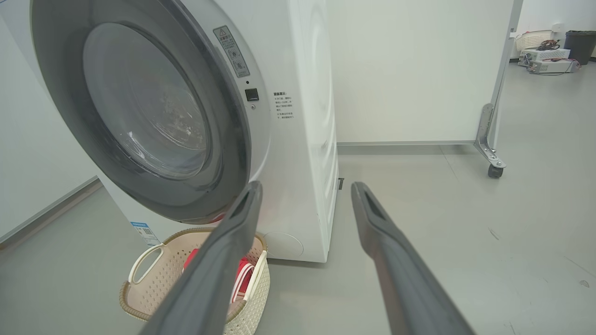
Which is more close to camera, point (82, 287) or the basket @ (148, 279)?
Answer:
In the comparison between point (82, 287) and the basket @ (148, 279), the closer to the camera is the basket @ (148, 279).
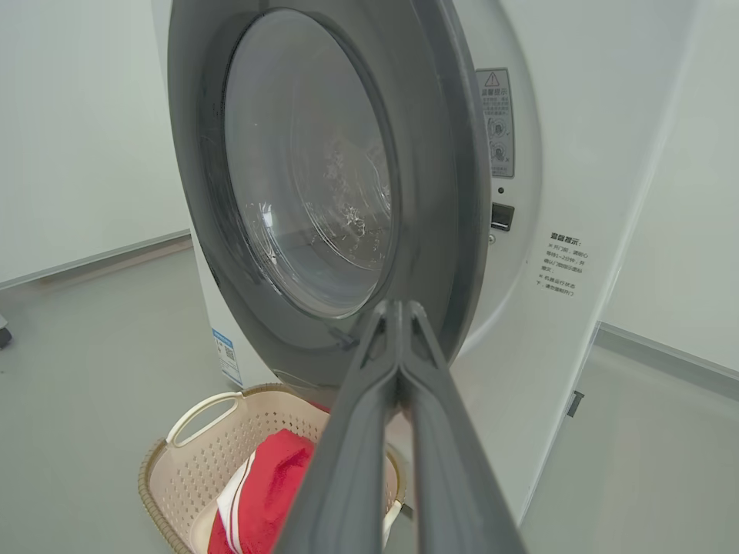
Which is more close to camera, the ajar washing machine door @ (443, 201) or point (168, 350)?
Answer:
In the comparison between the ajar washing machine door @ (443, 201) and point (168, 350), the closer to the camera is the ajar washing machine door @ (443, 201).
